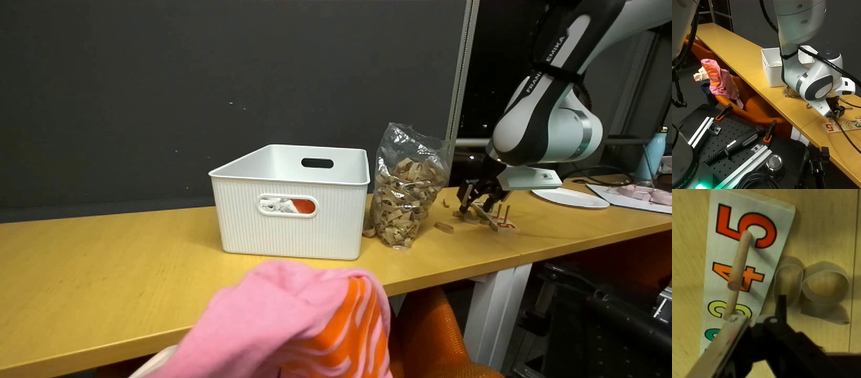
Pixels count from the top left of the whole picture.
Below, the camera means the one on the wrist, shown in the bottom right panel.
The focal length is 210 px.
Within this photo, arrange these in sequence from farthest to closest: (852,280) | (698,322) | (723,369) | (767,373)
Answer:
(767,373)
(698,322)
(852,280)
(723,369)

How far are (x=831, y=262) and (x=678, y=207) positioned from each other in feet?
0.391

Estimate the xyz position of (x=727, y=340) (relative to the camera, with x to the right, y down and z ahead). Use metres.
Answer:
(-0.019, 0.028, 0.107)

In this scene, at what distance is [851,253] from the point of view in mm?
162

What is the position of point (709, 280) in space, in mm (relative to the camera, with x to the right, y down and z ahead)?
(-46, -2, 182)

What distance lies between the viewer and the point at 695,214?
15.7 centimetres

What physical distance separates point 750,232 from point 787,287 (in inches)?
2.61

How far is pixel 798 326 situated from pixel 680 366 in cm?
18.9

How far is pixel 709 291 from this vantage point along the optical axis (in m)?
0.191

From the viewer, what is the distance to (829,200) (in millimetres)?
137

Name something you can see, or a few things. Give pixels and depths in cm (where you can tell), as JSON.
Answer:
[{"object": "white board", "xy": [729, 249], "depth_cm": 16.0}, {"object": "folded band", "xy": [825, 313]}, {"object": "blurred pale strip", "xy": [715, 356], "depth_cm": 9.4}]

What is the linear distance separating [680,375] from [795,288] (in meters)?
0.248

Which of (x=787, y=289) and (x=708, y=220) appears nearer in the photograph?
(x=708, y=220)

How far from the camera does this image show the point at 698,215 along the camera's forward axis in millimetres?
157

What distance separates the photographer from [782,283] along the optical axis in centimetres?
19.0

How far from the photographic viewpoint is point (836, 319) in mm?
197

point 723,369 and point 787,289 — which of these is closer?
point 723,369

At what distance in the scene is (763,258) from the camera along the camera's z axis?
6.36 inches
